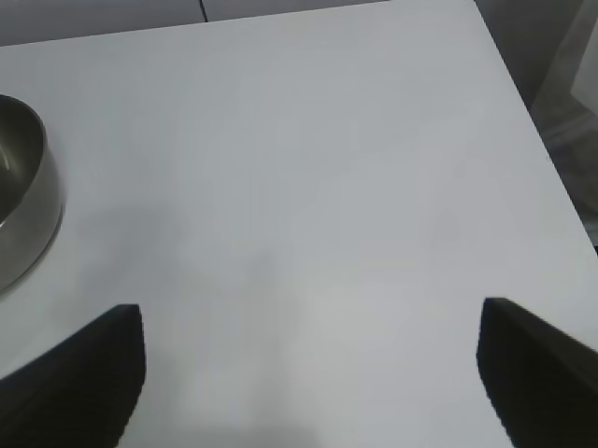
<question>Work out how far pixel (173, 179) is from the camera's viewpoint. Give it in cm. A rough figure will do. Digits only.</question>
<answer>46</answer>
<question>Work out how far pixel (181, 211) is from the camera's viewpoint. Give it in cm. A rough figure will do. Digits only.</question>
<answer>43</answer>
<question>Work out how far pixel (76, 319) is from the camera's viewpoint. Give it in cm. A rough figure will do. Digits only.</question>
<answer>37</answer>
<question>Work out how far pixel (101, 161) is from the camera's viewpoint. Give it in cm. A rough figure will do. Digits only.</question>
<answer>48</answer>
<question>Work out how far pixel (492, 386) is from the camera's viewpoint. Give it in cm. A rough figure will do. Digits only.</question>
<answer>11</answer>
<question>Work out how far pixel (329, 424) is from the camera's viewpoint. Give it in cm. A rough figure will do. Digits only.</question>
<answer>31</answer>
